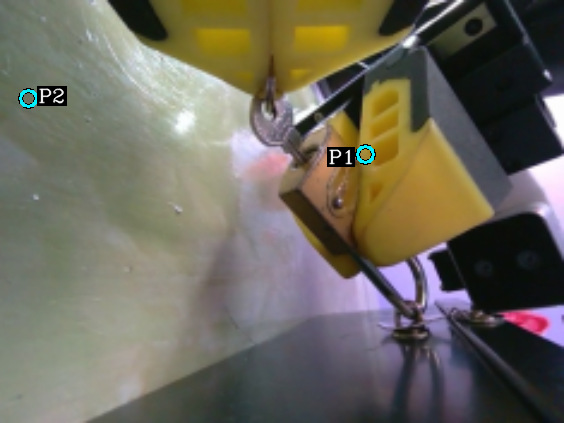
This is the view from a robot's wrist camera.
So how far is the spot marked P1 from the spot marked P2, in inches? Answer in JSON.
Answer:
{"result_in": 3.3}
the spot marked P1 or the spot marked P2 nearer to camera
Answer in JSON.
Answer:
{"result": "spot marked P2"}
